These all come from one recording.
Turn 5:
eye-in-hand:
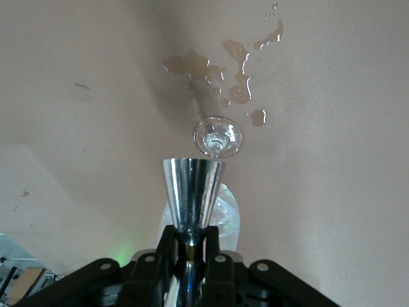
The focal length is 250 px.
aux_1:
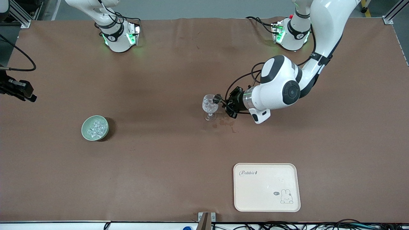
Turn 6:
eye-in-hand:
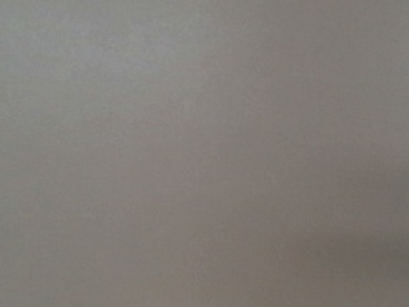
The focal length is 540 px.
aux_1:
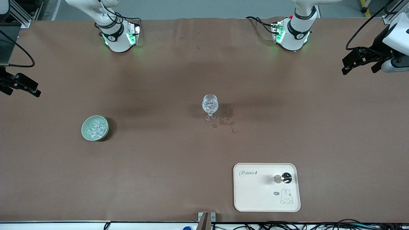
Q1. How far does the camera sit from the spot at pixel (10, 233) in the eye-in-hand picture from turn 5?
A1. About 651 mm

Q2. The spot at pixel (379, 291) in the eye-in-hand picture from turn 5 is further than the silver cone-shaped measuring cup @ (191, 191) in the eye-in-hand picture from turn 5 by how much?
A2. About 408 mm

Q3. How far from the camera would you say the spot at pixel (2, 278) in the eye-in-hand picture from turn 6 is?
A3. About 667 mm

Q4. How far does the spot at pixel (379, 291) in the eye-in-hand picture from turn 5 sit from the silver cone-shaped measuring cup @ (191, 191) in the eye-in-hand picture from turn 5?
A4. About 634 mm

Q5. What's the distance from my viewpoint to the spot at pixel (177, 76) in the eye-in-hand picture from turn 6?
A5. About 619 mm

